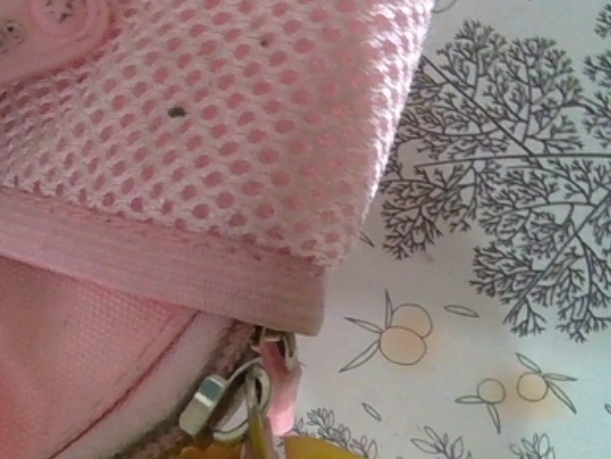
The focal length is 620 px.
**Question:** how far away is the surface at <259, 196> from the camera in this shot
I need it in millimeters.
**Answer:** approx. 77 mm

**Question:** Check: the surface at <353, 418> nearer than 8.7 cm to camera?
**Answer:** no

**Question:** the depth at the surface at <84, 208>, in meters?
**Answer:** approx. 0.077 m

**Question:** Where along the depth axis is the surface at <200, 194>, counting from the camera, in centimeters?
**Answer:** approx. 7.6 cm

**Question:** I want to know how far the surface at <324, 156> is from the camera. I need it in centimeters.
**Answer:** approx. 8.0 cm

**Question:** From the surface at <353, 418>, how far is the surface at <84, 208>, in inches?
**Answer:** approx. 3.9 in

